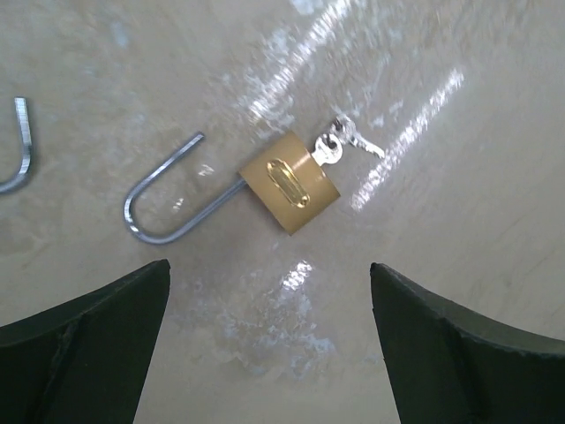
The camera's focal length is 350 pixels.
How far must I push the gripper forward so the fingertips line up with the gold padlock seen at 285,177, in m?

Looks like 0.088 m.

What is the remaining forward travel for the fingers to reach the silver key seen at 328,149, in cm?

11.3 cm forward.

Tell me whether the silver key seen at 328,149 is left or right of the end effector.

Going by the photo, right.

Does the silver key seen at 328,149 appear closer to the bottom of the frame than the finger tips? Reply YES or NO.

NO.

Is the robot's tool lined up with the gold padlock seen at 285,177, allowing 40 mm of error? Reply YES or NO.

YES

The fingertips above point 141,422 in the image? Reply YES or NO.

YES.

